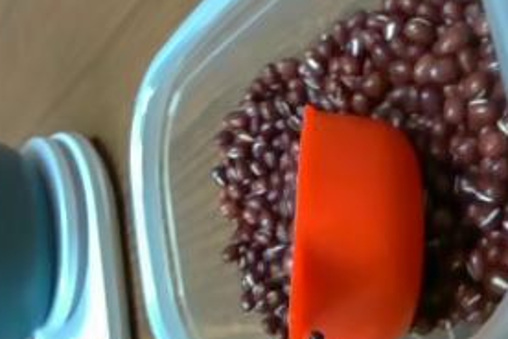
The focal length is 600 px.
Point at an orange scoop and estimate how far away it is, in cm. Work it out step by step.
Pixel: (359, 187)
Edges: (295, 233), (422, 240)
Apparent size = √((422 - 295)² + (240 - 233)²) = 127 px
Actual size ≈ 3.0 cm
Distance from the camera = focal length · actual size / apparent size = 600 · 3.0 / 127 = 14.2 cm
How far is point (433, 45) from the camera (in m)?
0.15
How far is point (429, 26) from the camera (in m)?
0.15
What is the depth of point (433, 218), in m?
0.15
